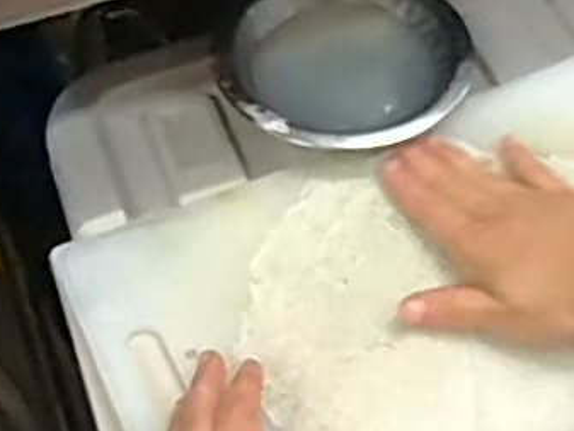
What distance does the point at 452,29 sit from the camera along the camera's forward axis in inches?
23.51

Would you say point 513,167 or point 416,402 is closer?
point 416,402

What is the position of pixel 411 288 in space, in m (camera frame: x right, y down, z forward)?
(0.067, 0.039, 0.506)

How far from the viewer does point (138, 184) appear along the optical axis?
1.916ft

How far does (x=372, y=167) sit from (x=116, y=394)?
0.623 feet

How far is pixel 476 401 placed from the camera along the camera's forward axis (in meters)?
0.465

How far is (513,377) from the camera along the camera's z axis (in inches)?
18.53

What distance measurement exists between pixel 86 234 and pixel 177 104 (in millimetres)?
107

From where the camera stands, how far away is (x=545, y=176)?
52.9 centimetres

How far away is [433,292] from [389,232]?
0.059 meters

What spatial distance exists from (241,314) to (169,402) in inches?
2.27

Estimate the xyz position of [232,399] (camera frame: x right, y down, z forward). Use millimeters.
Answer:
(-23, 84, 444)

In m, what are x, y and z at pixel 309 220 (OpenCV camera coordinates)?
(0.014, 0.003, 0.535)

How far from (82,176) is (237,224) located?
10.5cm

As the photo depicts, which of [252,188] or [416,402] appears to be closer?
[416,402]

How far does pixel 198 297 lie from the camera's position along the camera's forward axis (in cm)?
51.5

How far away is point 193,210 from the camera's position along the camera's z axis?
54.6 cm

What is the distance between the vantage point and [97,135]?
59.8 centimetres

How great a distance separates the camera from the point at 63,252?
54.4 centimetres

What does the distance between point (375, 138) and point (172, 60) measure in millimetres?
159
